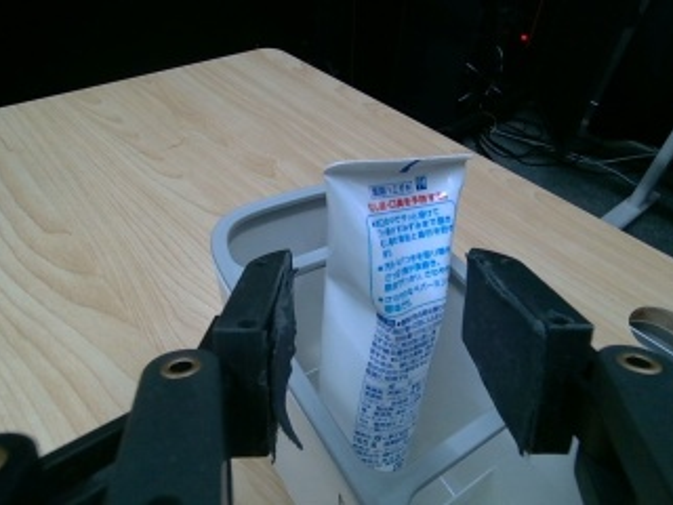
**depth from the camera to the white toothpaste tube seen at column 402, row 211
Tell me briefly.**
Close to 0.136 m.

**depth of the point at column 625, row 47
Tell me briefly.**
Close to 1.625 m.

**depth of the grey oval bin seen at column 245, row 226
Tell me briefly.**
Close to 0.178 m.

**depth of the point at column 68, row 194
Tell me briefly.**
Close to 0.359 m.

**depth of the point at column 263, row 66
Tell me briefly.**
Close to 0.564 m.

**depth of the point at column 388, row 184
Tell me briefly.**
Close to 0.135 m.

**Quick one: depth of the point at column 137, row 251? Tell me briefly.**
Its depth is about 0.318 m.

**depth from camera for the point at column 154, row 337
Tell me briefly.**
Approximately 0.268 m.

